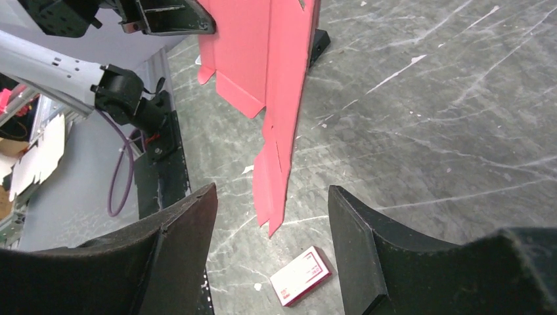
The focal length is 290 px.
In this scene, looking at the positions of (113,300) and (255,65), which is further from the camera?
(255,65)

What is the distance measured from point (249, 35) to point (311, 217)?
237 mm

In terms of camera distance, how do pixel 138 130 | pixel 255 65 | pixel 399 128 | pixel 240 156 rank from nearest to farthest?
pixel 255 65 < pixel 399 128 < pixel 240 156 < pixel 138 130

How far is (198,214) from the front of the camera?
11.8 cm

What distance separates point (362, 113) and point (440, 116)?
0.101 m

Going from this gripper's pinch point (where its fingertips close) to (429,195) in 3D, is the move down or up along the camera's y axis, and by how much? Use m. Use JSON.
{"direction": "down", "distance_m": 0.027}

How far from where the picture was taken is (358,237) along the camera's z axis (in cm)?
8.8

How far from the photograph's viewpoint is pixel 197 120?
0.584 metres

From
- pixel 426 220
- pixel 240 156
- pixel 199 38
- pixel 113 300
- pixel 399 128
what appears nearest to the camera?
pixel 113 300

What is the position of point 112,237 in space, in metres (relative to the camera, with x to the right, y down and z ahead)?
(-0.050, 0.024, 0.083)

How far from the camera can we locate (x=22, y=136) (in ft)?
4.111

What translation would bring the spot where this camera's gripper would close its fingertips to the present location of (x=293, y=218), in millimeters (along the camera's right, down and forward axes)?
(19, 66, 240)

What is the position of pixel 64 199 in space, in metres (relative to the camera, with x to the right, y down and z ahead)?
(-0.531, 0.104, 0.682)

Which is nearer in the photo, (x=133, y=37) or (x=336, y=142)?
(x=336, y=142)

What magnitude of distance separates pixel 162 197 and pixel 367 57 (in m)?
0.433

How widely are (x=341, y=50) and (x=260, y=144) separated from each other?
0.214 meters

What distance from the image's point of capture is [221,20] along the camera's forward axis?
0.261 metres

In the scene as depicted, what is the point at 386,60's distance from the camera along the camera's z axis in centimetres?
43.7

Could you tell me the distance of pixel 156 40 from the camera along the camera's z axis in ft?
2.550

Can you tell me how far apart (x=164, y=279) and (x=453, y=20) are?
0.497 meters

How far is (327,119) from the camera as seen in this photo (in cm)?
43.8

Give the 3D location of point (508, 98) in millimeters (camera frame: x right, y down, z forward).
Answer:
(265, -69, 333)

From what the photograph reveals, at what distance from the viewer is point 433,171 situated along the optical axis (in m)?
0.334

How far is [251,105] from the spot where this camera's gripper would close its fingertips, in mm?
153

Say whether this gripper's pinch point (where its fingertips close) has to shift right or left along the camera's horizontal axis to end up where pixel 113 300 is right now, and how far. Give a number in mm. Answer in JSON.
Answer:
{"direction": "left", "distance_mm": 31}

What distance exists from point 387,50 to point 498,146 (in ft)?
0.709

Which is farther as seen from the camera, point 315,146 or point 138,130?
point 138,130
